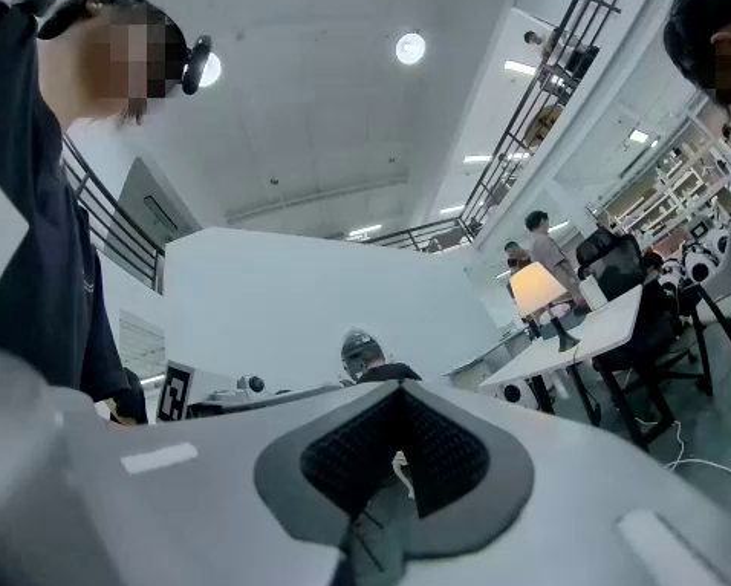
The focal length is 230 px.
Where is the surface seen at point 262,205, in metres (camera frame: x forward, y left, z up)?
(5.416, 2.609, 2.087)

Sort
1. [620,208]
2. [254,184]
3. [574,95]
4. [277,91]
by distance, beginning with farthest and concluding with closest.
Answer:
[254,184] > [277,91] > [620,208] > [574,95]

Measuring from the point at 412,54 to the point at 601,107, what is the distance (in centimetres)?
292.4

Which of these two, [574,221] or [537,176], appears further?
[537,176]

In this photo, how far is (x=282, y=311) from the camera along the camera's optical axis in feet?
8.39

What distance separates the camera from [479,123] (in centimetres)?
376.7

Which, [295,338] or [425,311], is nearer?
[295,338]

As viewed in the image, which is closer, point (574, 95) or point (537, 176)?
point (574, 95)

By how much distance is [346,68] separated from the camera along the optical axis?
9.753ft

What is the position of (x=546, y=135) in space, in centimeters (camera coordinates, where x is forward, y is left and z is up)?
(246.8, -279.9, 249.6)

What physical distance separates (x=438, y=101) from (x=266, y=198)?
14.592 ft

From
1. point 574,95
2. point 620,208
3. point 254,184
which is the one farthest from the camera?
point 254,184

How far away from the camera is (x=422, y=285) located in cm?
311.2

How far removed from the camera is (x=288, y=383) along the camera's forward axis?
2.20 m

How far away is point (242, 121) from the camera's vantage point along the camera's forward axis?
3.47 meters

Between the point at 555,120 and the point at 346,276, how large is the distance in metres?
4.00

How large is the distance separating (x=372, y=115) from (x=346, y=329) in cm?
418.6

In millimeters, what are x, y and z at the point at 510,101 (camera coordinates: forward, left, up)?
(3171, -2785, 3872)

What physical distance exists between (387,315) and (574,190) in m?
3.47

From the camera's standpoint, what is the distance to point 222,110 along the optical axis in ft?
10.40

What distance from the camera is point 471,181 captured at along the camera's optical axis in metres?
5.07

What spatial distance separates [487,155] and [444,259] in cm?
332.4

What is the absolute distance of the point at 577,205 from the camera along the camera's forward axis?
230.5cm
